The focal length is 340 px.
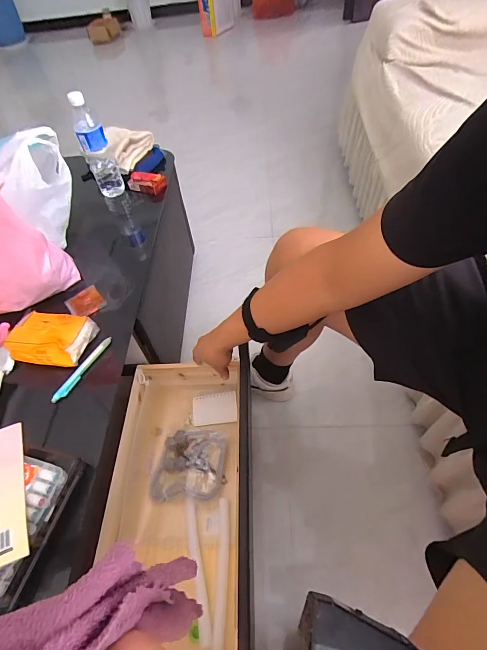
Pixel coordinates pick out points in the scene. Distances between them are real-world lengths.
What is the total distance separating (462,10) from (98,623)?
1.491 meters

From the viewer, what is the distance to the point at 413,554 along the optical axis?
2.234ft

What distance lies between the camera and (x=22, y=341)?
55.7 centimetres

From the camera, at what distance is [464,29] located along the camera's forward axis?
101.3cm

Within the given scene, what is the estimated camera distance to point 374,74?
1.153 metres

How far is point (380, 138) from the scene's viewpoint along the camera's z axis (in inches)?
43.32

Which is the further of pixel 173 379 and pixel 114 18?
pixel 114 18

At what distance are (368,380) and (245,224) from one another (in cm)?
78.4

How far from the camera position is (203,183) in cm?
154.3

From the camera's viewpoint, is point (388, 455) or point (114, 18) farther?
point (114, 18)

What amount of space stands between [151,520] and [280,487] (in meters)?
0.334

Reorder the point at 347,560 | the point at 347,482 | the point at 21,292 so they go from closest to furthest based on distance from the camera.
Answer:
the point at 21,292, the point at 347,560, the point at 347,482

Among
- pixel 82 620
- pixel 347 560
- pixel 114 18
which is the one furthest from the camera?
pixel 114 18

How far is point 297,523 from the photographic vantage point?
76.1 centimetres

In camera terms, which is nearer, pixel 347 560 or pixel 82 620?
pixel 82 620

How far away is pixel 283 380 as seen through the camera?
2.799 feet

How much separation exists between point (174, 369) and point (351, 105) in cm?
116.8

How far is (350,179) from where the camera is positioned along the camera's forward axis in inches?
54.29

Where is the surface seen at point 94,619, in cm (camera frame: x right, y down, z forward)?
(-8.3, 16.5, 17.3)

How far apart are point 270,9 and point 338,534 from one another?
265.0 centimetres

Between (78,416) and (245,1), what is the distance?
2.360 m

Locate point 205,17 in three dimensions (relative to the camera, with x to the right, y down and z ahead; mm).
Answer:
(-208, -1644, 1962)

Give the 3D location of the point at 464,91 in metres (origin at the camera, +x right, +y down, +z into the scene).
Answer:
(0.578, -0.602, 0.938)
